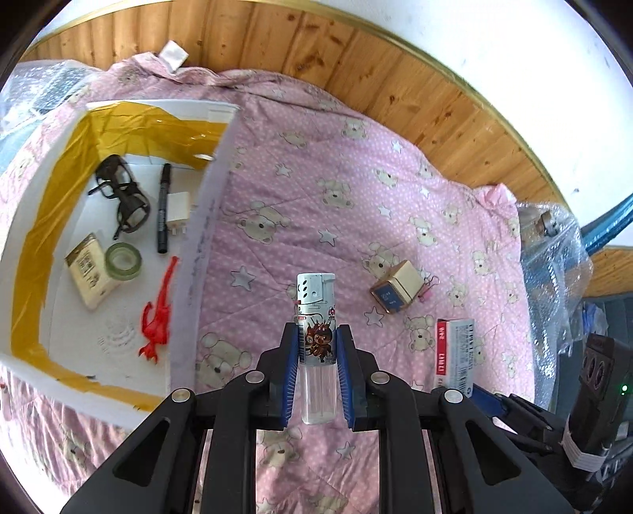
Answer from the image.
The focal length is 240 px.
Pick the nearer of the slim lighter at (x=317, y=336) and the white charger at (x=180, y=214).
the slim lighter
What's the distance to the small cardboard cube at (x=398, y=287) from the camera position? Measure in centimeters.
29.2 cm
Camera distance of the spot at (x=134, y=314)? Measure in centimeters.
21.3 cm
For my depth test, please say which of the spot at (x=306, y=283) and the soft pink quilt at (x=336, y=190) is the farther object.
the soft pink quilt at (x=336, y=190)
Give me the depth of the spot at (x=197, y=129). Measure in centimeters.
23.3 cm
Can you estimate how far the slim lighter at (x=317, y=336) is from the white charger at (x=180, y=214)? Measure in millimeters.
233 mm
